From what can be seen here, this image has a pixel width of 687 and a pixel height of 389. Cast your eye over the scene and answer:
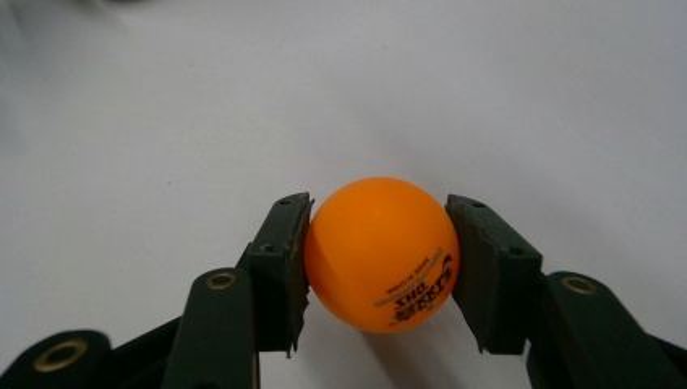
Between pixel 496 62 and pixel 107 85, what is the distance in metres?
0.201

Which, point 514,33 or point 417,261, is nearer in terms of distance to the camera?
point 417,261

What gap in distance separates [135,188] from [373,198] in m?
0.126

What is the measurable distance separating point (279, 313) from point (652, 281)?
0.129 m

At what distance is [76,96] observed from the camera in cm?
18.3

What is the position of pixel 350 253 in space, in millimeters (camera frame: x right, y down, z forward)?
(2, 11, 66)

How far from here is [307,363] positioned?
116 mm

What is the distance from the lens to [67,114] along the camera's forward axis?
0.178m

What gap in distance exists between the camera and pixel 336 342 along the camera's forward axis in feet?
0.389

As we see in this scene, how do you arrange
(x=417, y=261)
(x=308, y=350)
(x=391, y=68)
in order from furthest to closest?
(x=391, y=68) → (x=308, y=350) → (x=417, y=261)

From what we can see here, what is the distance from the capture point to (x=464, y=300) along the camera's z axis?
79mm

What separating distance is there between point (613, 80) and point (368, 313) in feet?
0.550

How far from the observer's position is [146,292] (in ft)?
0.434

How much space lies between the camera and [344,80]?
0.568 ft

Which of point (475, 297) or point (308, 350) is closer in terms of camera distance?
point (475, 297)

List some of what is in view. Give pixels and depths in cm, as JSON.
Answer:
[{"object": "white table", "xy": [324, 98], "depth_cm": 16.9}, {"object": "orange ball", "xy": [381, 250], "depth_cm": 6.4}]

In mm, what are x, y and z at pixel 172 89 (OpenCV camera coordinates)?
(-87, -54, 180)

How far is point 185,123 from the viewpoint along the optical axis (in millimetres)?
169
